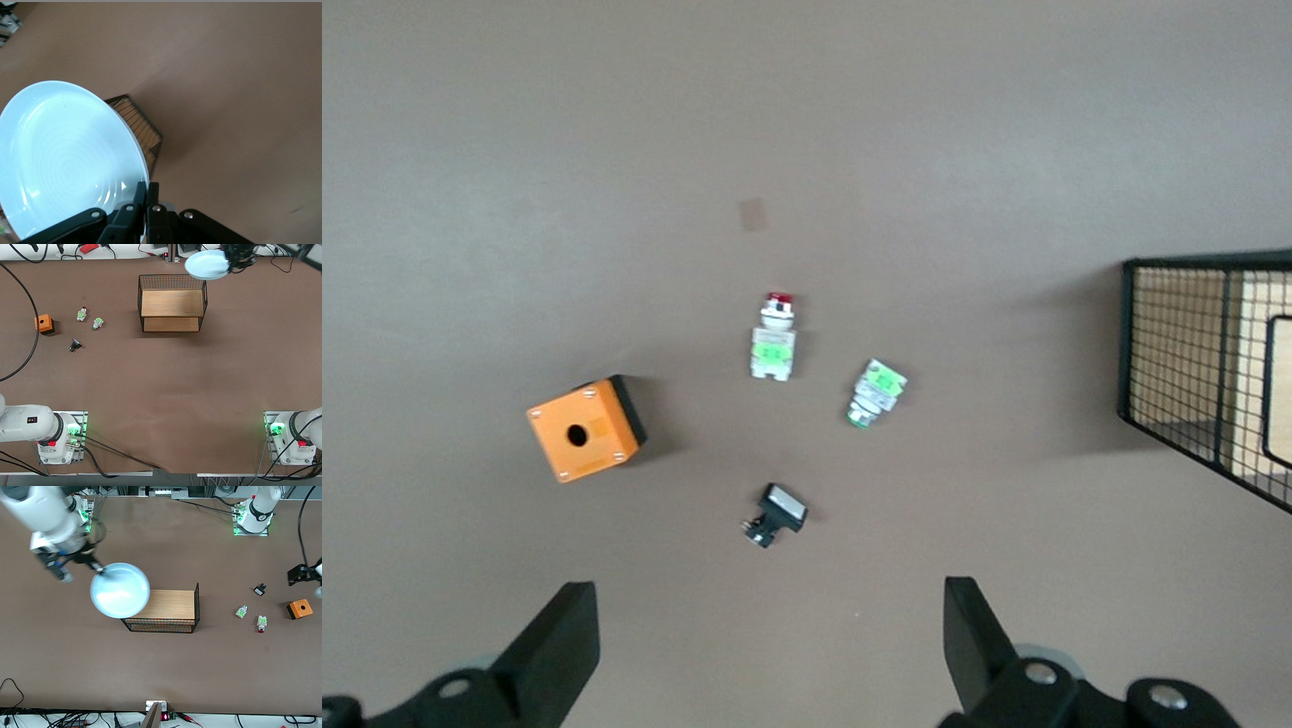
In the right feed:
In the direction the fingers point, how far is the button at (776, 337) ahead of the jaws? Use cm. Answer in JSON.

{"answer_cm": 40.1}

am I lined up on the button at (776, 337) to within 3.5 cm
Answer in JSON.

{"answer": false}

